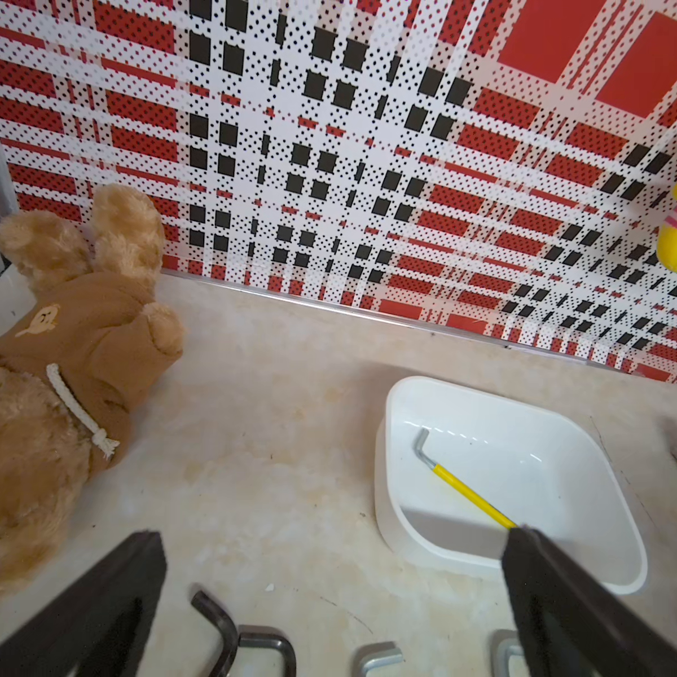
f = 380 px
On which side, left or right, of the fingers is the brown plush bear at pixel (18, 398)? left
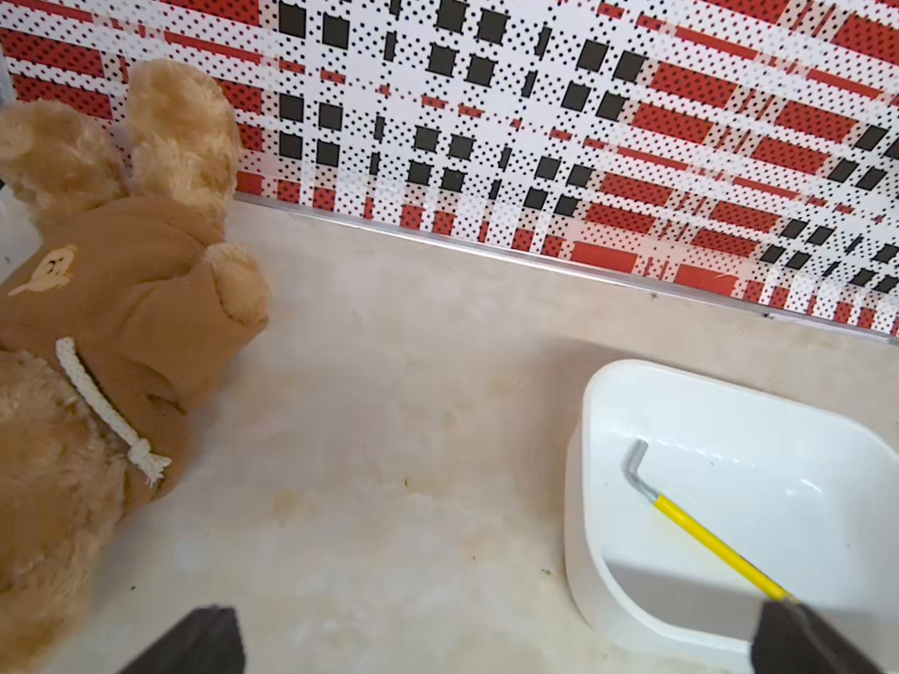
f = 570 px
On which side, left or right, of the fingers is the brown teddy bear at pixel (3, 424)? left
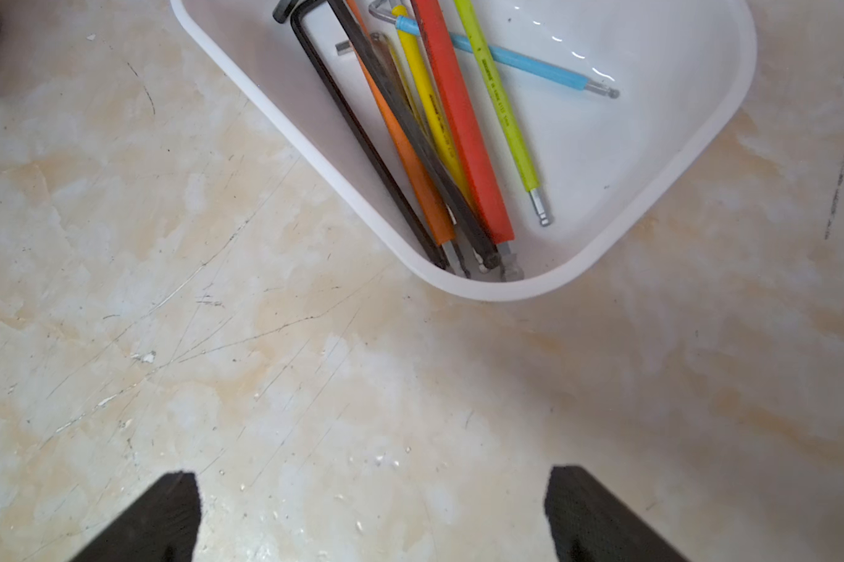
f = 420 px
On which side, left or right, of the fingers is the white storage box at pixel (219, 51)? left
